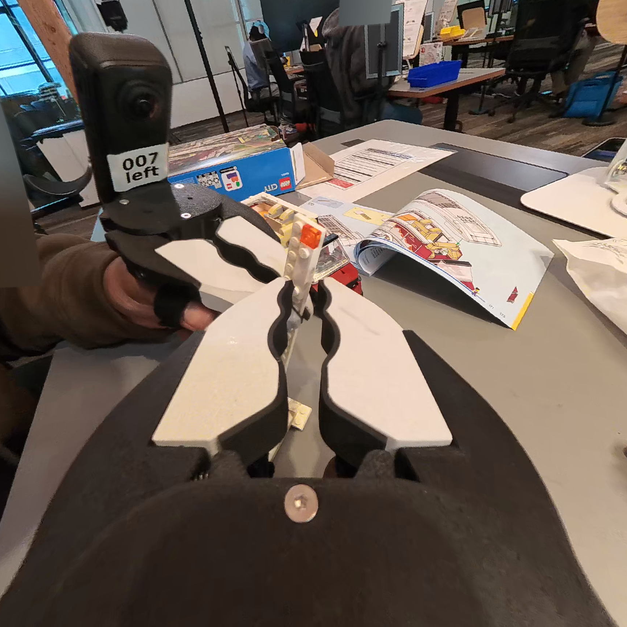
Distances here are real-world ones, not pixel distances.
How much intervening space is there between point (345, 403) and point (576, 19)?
14.274 feet

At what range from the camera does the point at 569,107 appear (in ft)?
9.648

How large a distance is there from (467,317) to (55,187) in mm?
695

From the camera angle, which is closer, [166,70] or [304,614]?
[304,614]

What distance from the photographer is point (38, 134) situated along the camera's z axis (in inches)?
109.32

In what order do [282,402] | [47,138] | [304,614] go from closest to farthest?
[304,614] < [282,402] < [47,138]

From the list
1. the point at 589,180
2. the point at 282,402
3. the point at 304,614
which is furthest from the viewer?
the point at 589,180

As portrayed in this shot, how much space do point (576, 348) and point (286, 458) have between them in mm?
229

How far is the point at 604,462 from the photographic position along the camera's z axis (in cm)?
17.5

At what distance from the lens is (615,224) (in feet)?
1.039

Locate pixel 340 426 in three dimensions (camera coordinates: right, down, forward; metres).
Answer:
(0.006, 0.027, 0.072)

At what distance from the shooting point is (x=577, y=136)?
8.679 ft

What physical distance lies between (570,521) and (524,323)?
141 mm

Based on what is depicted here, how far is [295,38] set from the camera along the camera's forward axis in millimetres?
4784

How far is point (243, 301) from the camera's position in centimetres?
10.9

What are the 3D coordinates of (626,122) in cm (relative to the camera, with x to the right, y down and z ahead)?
(287.1, -175.9, 269.4)

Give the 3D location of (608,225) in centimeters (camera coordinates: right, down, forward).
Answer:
(31.4, -9.4, 31.7)

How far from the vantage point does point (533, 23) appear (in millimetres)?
2767

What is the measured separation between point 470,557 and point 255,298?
0.294 feet

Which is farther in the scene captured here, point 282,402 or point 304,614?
point 282,402

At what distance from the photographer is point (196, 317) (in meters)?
0.171

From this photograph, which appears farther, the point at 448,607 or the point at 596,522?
the point at 596,522

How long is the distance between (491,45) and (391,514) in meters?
5.202
